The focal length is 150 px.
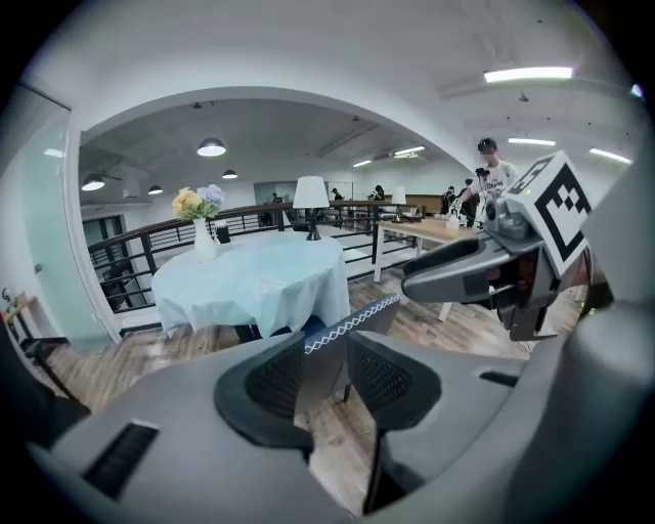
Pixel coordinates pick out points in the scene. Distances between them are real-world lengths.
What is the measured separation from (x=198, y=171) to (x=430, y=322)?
21.853 ft

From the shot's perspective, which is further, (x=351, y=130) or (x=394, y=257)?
(x=351, y=130)

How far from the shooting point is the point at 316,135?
4.091 metres

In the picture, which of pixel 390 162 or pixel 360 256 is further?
pixel 390 162

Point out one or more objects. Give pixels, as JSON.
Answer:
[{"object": "backrest", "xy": [348, 325]}]

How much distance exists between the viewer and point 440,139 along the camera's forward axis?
2204 millimetres

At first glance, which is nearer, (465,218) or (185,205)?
(185,205)

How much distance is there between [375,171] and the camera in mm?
5773

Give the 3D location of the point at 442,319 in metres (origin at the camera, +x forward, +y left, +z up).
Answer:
(1.137, -1.051, -0.552)

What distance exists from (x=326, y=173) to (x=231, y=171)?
11.638 ft

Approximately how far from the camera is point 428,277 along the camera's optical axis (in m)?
0.118

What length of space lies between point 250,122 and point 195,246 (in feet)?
13.475

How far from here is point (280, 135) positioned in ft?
12.453

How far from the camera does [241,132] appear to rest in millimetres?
3136

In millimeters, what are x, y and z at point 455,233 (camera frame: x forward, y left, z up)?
(1102, -1136, 213)

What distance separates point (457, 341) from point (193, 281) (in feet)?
5.461

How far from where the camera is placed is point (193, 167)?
366.6 centimetres

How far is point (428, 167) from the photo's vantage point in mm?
4240
